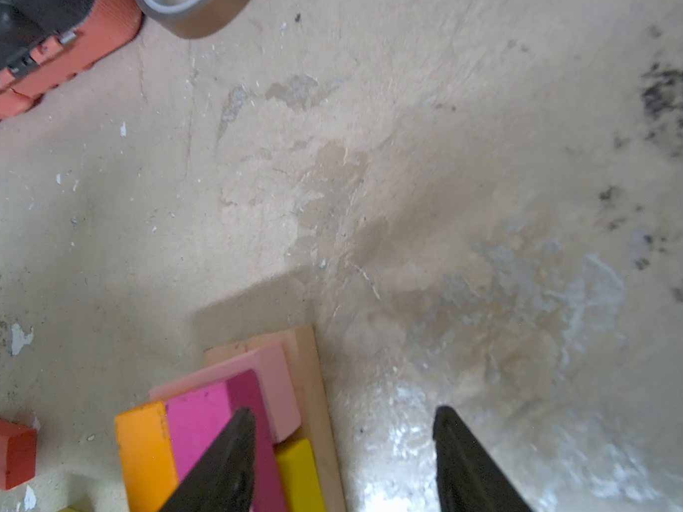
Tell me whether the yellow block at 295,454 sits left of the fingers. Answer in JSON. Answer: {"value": true}
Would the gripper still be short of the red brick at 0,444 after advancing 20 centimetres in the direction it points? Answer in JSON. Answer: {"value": false}
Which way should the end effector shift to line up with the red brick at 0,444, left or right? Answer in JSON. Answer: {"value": "left"}
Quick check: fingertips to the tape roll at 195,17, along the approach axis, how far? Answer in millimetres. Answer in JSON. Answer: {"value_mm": 138}
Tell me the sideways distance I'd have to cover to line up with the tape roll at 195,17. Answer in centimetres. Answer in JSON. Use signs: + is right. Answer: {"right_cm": -7.2}
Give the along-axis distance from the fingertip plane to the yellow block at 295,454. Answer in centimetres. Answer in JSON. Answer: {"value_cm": 1.0}
